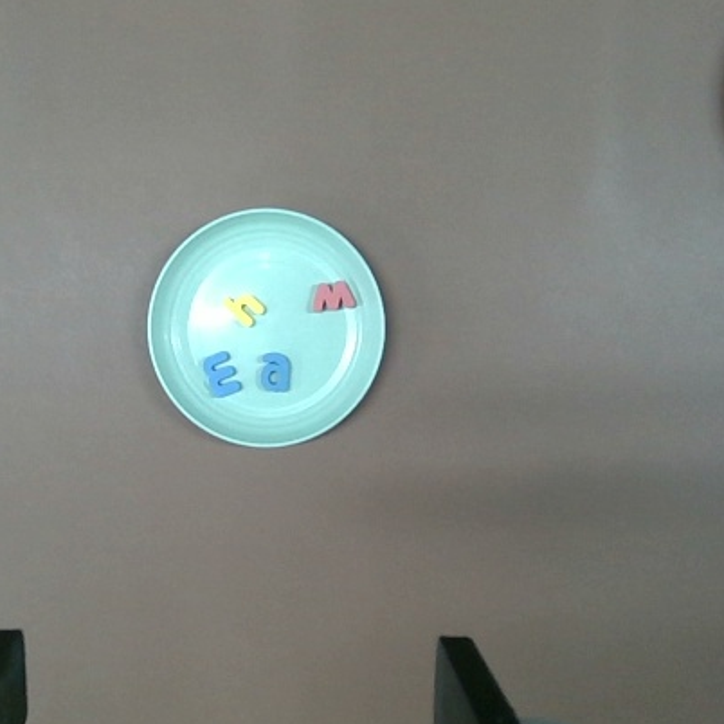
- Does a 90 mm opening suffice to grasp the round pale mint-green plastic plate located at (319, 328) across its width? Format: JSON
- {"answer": false}
